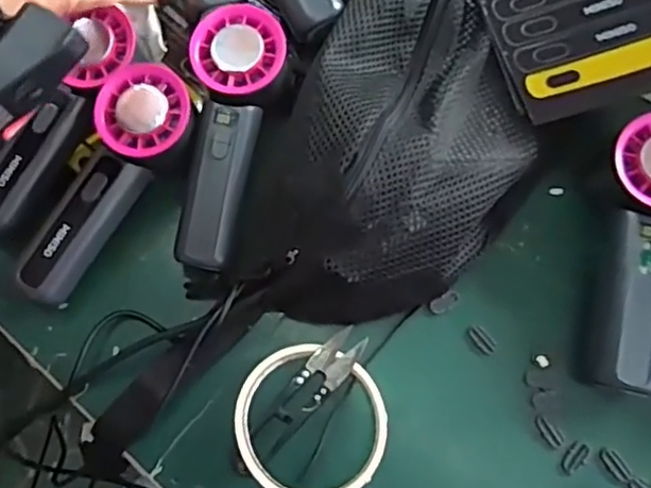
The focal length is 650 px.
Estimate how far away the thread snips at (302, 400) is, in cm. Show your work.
Edges: (364, 337), (269, 459)
True size ≈ 9.0 cm
Size in pixels = √((364 − 269)² + (459 − 337)²) = 155 px
Depth = focal length × true size ÷ size in pixels = 650 × 9.0 ÷ 155 = 37.7 cm
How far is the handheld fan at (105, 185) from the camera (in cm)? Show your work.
Edges: (168, 66), (53, 306)
True size ≈ 16.0 cm
Size in pixels = √((168 − 53)² + (306 − 66)²) = 266 px
Depth = focal length × true size ÷ size in pixels = 650 × 16.0 ÷ 266 = 39.1 cm
